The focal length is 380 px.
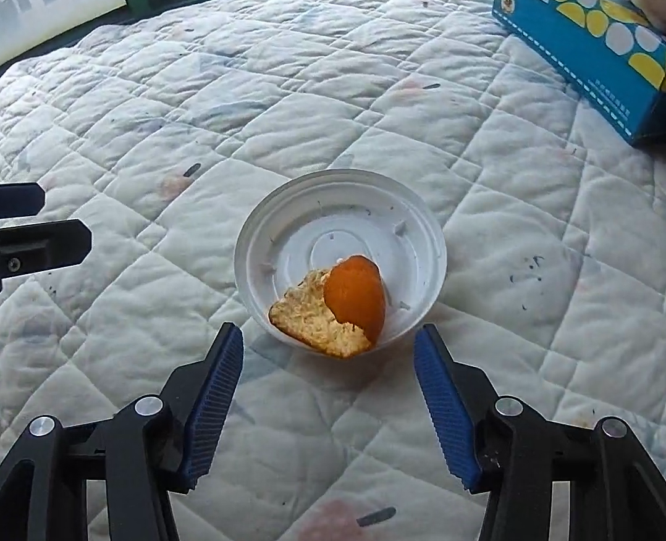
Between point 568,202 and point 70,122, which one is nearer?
point 568,202

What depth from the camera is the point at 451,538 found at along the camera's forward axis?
11.8 centimetres

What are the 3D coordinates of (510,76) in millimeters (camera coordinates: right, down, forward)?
(148, -157, 260)

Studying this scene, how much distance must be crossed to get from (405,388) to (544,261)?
3.84 inches

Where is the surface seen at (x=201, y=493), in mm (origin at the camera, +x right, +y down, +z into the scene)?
(-54, 95, 134)

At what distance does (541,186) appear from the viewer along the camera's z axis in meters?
0.20

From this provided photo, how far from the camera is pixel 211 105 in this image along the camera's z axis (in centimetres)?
26.4

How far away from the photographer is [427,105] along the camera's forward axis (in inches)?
9.58

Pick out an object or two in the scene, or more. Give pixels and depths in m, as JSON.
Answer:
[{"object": "blue tissue box", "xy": [602, 46], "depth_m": 0.193}, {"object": "quilted white bed cover", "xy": [262, 96], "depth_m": 0.263}, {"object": "white plastic lid", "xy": [375, 231], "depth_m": 0.193}]

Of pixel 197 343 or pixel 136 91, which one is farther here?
pixel 136 91

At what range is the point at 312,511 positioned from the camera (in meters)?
0.13

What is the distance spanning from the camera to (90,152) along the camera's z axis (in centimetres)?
25.1

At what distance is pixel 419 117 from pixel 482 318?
5.70 inches

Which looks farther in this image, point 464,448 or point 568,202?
point 568,202

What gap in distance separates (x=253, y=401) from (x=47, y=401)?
0.12 metres

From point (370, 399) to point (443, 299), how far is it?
57mm

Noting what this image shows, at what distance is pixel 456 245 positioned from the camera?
7.30 inches

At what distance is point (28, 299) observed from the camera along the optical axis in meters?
0.18
